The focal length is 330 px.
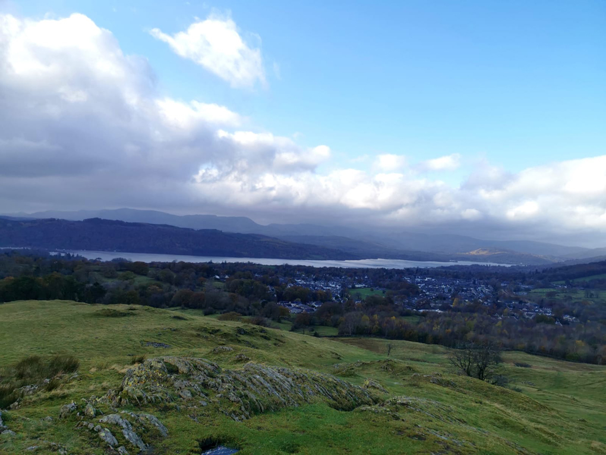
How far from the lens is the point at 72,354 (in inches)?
1246

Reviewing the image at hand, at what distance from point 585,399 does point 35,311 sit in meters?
88.2

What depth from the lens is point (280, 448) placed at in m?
14.3

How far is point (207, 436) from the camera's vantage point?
14.1 metres

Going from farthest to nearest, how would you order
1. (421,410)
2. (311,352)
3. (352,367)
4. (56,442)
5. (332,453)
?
(311,352)
(352,367)
(421,410)
(332,453)
(56,442)

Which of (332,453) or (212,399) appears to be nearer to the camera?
(332,453)

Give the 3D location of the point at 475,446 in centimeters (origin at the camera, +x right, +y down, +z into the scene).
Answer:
(955, 1213, 1805)

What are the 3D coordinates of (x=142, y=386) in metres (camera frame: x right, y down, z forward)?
(-8.68, 8.60, 17.62)

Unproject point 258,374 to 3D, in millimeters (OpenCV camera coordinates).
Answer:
(-3000, 9946, 22109)

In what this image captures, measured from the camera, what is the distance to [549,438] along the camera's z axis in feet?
82.9

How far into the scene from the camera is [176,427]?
571 inches

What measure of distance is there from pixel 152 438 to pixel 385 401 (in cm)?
1700

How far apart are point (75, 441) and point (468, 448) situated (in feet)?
60.7

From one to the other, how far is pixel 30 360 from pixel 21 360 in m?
3.01

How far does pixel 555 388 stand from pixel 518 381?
5.68 metres

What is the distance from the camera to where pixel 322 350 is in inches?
2318

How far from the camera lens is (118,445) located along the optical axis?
41.7 feet

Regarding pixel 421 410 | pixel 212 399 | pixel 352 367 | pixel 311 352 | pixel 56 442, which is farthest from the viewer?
pixel 311 352

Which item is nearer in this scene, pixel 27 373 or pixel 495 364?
pixel 27 373

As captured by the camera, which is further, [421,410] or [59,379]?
[421,410]

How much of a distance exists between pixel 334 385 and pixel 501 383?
124 feet

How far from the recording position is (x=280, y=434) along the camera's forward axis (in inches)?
610

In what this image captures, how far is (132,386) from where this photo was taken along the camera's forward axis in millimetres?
17438
